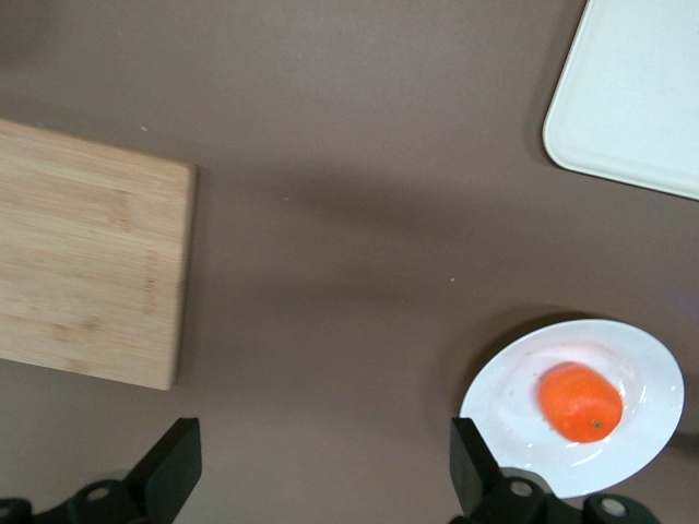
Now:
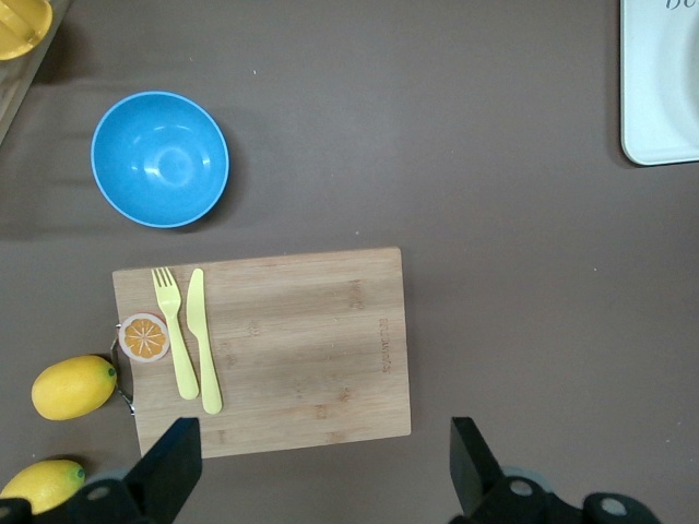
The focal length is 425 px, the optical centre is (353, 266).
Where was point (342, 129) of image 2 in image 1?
out of view
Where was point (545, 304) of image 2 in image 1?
[373, 298]
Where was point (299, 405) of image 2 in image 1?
[33, 318]
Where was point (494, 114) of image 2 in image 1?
[375, 17]
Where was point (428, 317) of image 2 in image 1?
[219, 266]
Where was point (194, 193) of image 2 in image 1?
out of view
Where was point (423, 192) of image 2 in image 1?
[244, 101]
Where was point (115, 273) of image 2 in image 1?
out of view
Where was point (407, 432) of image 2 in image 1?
[164, 387]
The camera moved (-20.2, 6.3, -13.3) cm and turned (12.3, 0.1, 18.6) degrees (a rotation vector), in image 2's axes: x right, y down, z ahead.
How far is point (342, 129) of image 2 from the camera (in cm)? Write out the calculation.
Match in image 1: out of view, so can't triangulate
Depth by eye ≈ 48.5 cm
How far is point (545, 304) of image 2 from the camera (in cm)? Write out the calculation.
Match in image 1: (373, 298)
Lens distortion: small
Without the rotation = (373, 298) rotated by (-12.3, -0.1, -18.6) degrees = (398, 383)
Parallax in x = 398 − 545 = -147 px
Pixels from centre = 398 − 353 = 45 px
Depth = (focal length × move right − pixels from centre × move ahead) ÷ parallax = (425 × (-20.2) − 45 × (-13.3)) ÷ (-147) = (-8585 − (-598.5)) ÷ (-147) = -7986.5 ÷ (-147) = 54.3 cm
